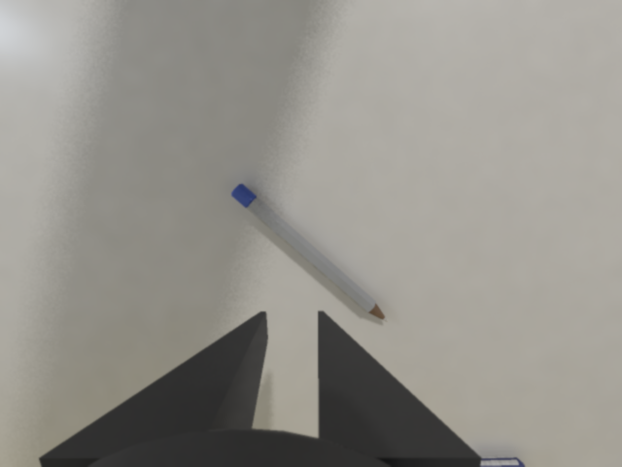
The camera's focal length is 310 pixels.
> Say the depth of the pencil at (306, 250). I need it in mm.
Somewhere near 185mm.
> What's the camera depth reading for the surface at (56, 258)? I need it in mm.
Roughly 206mm from the viewpoint.
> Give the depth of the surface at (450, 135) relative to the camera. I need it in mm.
173mm or so.
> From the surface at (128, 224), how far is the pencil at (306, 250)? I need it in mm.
114mm
